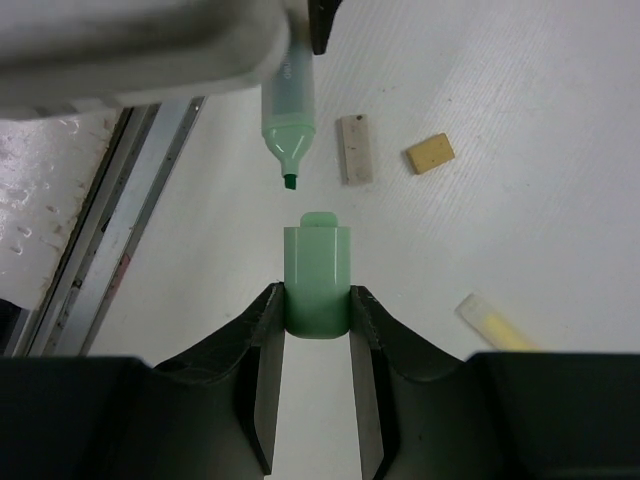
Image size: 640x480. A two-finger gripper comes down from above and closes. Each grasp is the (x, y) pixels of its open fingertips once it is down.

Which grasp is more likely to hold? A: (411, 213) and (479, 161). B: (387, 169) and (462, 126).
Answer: B

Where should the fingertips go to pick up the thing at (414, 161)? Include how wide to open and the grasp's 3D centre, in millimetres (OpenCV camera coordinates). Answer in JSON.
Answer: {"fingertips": [[417, 129], [439, 178]], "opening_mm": 44, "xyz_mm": [91, -68, 320]}

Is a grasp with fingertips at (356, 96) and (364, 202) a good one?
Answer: Yes

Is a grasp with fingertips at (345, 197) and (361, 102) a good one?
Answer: Yes

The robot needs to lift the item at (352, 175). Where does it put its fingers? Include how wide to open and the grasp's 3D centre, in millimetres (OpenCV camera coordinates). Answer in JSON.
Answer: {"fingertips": [[329, 153], [382, 147]], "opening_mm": 43, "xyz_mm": [32, -71, 318]}

